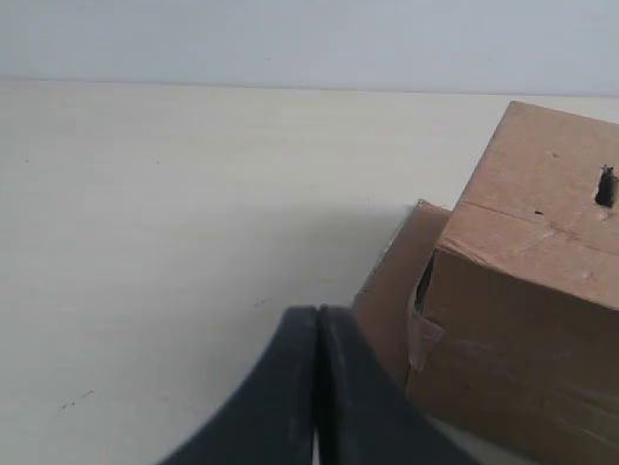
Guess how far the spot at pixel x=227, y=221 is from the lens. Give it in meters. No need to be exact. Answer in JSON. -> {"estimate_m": 0.43}
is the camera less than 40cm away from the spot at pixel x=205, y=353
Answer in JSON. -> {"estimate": true}
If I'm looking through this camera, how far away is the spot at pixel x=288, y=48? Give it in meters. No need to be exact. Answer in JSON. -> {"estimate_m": 0.58}
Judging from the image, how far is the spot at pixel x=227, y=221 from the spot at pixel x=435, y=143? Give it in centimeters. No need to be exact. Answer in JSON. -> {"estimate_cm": 22}
